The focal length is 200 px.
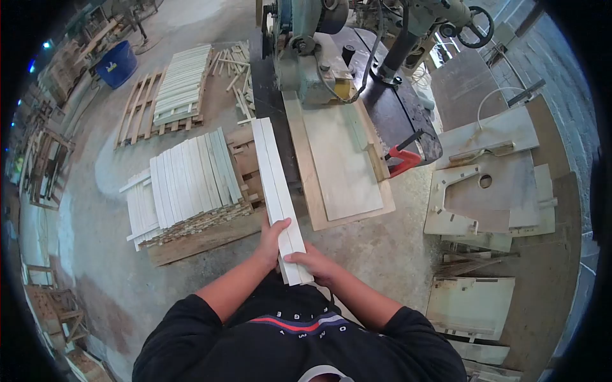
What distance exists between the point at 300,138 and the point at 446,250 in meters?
1.60

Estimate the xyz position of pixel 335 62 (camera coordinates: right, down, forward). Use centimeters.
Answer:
(9.5, -41.2, 50.0)

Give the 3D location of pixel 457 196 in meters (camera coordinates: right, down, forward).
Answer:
(1.215, 0.003, 1.222)

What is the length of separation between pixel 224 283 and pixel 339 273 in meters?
0.23

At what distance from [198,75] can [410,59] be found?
2168mm

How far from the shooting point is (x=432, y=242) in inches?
54.24

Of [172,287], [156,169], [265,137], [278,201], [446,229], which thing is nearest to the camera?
[278,201]

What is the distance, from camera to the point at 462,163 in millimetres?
1211

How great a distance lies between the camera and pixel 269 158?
0.47 m

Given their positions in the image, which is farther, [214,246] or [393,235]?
[393,235]

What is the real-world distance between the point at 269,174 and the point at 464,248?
1714mm

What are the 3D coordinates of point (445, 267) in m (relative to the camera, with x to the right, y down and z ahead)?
(1.178, 0.594, 1.251)

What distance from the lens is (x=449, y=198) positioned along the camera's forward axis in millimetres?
1282

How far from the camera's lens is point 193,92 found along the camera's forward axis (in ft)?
3.89

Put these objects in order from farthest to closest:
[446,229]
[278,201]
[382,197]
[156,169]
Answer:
[446,229]
[156,169]
[382,197]
[278,201]

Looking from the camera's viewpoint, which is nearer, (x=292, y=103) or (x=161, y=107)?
(x=292, y=103)

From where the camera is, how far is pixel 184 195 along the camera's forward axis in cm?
85.6

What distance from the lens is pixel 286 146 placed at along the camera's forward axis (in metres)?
0.59

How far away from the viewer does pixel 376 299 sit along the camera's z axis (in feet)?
1.08

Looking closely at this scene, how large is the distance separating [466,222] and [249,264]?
58.33 inches

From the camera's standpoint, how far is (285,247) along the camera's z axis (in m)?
0.40

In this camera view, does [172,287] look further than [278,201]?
Yes

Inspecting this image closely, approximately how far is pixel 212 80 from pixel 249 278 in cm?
180.2
